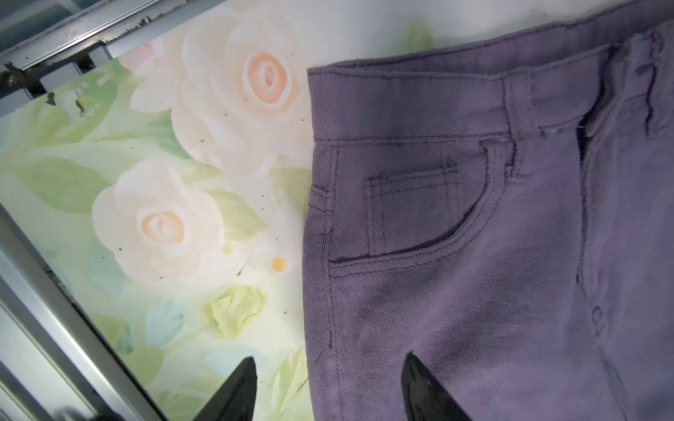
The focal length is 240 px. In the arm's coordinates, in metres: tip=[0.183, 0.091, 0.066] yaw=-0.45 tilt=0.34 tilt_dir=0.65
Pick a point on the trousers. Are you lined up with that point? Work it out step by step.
Trousers: pixel (490, 228)
Where the gripper would land: (318, 288)
Gap right in the picture ~ 0.111 m
Gap up in the picture ~ 0.034 m
Picture right, in the arm's axes = (cos(yaw), sin(yaw)) = (cos(-0.45), sin(-0.45)) = (0.900, -0.435)
Picture up, in the arm's axes = (-sin(yaw), cos(yaw)) = (0.435, 0.900)
Move = gap right * picture right + gap up * picture up = 0.111 * (0.900, -0.435) + 0.034 * (0.435, 0.900) = (0.115, -0.018) m
Goal = tip + move = (0.183, 0.091) + (0.115, -0.018) = (0.298, 0.073) m
Distance to move = sqrt(0.115**2 + (-0.018)**2) = 0.116 m
Lined up (within 0.02 m)? 0.116 >= 0.02, so no
